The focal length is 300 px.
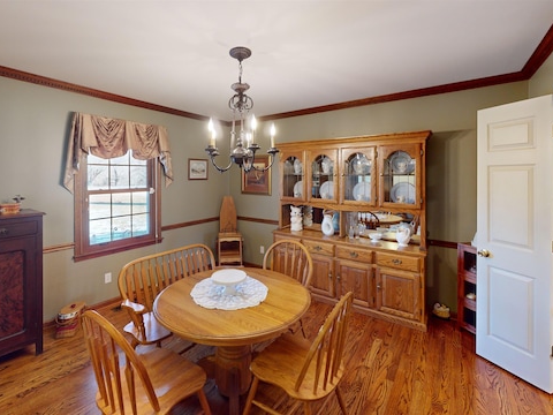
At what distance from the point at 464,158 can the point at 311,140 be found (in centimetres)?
173

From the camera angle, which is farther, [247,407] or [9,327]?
[9,327]

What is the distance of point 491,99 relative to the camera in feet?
10.1

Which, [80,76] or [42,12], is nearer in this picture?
[42,12]

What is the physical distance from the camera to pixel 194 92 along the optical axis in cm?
328

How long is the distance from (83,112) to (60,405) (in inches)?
105

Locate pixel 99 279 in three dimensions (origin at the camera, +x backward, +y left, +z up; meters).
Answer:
(-3.29, 2.03, -0.82)

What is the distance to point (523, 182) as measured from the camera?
2.33 metres

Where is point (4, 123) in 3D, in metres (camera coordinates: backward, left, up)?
(-2.52, 2.45, 0.75)

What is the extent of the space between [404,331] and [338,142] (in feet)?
6.86

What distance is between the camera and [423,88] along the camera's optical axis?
3.32m

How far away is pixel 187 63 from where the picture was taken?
250 centimetres

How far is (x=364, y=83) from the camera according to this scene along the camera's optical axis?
3143mm

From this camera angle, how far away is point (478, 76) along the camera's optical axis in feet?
9.87

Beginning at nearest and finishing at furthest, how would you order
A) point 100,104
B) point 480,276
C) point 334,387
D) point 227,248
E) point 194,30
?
point 334,387, point 194,30, point 480,276, point 100,104, point 227,248

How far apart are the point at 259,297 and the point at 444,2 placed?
208 centimetres

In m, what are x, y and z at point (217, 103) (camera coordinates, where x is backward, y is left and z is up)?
(-3.71, 0.76, 1.30)

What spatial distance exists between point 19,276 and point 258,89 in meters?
2.79

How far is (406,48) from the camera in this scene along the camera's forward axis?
2365 mm

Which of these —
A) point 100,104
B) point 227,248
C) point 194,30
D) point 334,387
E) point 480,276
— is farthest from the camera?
point 227,248

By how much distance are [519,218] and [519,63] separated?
53.8 inches

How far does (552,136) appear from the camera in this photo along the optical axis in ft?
7.19

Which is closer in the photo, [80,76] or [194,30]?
[194,30]
